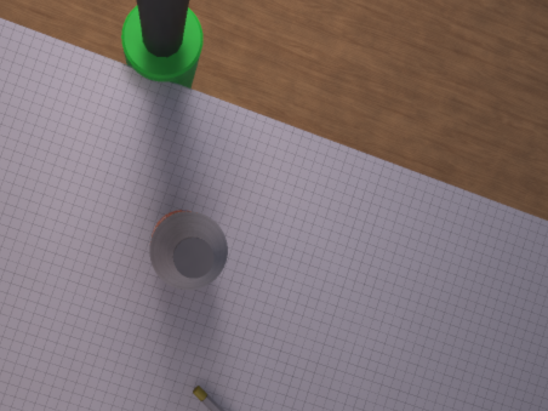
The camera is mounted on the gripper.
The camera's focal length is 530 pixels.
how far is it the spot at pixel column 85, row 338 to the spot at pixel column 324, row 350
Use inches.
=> 10.7 inches
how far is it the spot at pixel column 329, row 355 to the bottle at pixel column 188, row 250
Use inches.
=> 12.0 inches
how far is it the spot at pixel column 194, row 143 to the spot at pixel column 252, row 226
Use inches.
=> 4.5 inches
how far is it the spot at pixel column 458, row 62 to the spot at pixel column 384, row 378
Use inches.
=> 41.4 inches
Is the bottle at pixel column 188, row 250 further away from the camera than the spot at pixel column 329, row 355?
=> no
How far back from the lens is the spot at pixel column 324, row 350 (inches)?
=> 24.6 inches
